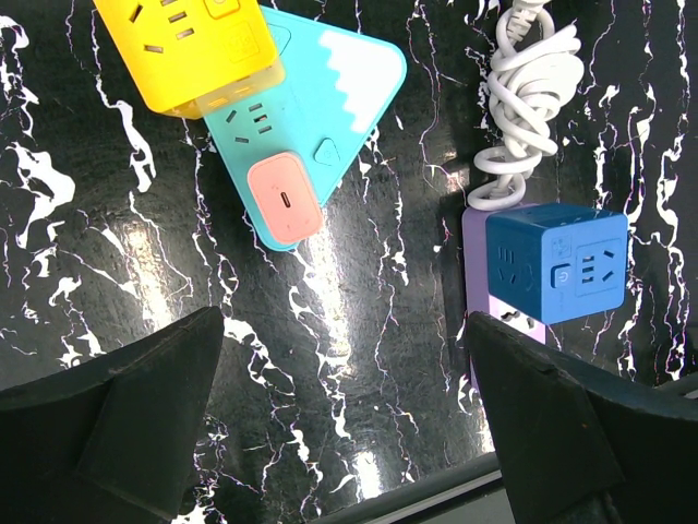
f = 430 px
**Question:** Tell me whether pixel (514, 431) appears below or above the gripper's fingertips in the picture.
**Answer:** Pixel (514, 431) appears below the gripper's fingertips in the picture.

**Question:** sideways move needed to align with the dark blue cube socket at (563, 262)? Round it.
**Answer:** 5 inches to the right, roughly.

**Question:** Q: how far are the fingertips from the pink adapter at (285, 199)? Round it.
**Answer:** Around 3 inches, I'd say.

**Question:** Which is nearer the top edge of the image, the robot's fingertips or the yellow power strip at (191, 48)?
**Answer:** The yellow power strip at (191, 48) is nearer the top of the image than the robot's fingertips.

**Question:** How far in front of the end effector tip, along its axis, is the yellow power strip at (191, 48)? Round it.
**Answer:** 4 inches or so.

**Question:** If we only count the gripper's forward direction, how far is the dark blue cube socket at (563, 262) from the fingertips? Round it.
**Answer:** 3 inches or so.

